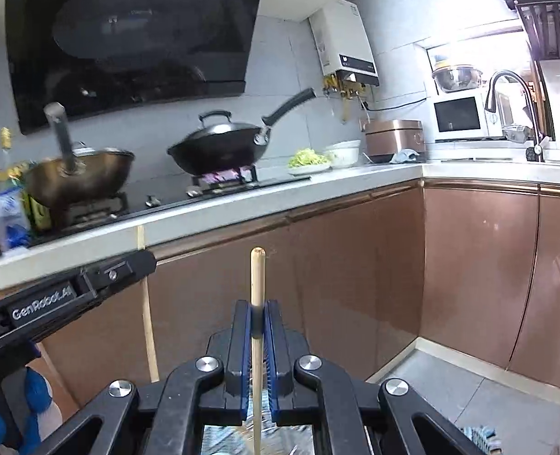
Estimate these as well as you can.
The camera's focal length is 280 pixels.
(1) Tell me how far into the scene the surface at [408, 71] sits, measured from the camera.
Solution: About 130.6 centimeters
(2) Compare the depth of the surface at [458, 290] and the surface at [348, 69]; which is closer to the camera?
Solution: The surface at [458, 290]
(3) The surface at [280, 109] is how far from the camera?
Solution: About 69.7 centimeters
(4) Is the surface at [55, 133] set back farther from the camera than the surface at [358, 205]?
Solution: No
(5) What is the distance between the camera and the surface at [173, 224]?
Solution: About 47.0 centimeters
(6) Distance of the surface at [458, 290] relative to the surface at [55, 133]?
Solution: About 123.6 centimeters
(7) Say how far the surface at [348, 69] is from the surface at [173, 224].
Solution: About 125.8 centimeters
